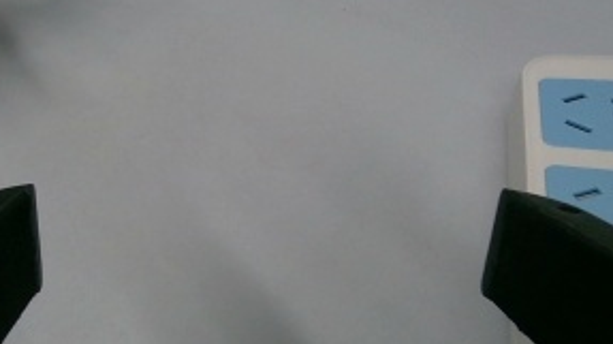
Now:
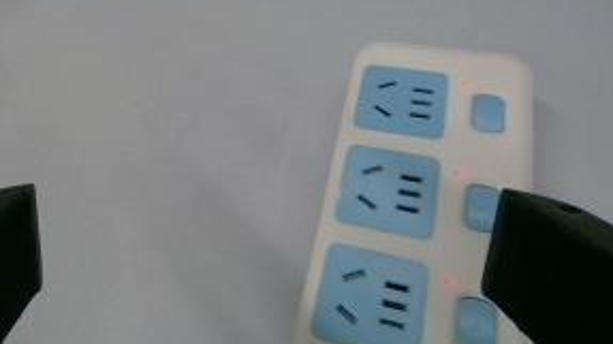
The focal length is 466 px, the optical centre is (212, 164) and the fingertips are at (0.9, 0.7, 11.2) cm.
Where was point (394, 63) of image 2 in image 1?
[576, 75]
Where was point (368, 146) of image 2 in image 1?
[571, 166]
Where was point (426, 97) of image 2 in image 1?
out of view
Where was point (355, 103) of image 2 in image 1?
[538, 119]
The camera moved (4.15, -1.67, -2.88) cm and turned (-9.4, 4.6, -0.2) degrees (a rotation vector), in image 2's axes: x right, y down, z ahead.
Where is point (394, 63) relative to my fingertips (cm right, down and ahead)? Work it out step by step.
In image 1: (576, 75)
Lens distortion: small
Corrected for the turn = (576, 75) rotated by (9.4, -4.6, 0.2) degrees = (534, 1)
Parallax in x = 534 − 394 = 140 px
Pixels from centre = 534 − 212 = 322 px
Depth = (focal length × move right − pixels from centre × move ahead) / parallax = (466 × 4.15 − 322 × (-2.88)) / 140 = (1933.9 − (-927.36)) / 140 = 2861.26 / 140 = 20.4 cm
Right of the camera = (x − centre x) × depth / focal length = (394 − 212) × 20.4 / 466 = 8.0 cm
Down from the camera = (y − centre y) × depth / focal length = (63 − 164) × 20.4 / 466 = -4.4 cm
Offset = (right, down, depth) − fingertips = (8.0, -4.4, 20.4) − (0.9, 0.7, 11.2) = (7.1, -5.1, 9.2) cm
Between the fingers? no
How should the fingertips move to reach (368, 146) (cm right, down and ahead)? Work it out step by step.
In image 1: (571, 166)
Lens distortion: small
Corrected for the turn = (571, 166) rotated by (9.4, -4.6, 0.2) degrees = (519, 92)
Parallax in x = 519 − 368 = 151 px
Pixels from centre = 519 − 212 = 307 px
Depth = (focal length × move right − pixels from centre × move ahead) / parallax = (466 × 4.15 − 307 × (-2.88)) / 151 = (1933.9 − (-884.16)) / 151 = 2818.06 / 151 = 18.7 cm
Right of the camera = (x − centre x) × depth / focal length = (368 − 212) × 18.7 / 466 = 6.3 cm
Down from the camera = (y − centre y) × depth / focal length = (146 − 164) × 18.7 / 466 = -0.7 cm
Offset = (right, down, depth) − fingertips = (6.3, -0.7, 18.7) − (0.9, 0.7, 11.2) = (5.4, -1.4, 7.5) cm
Between the fingers? no
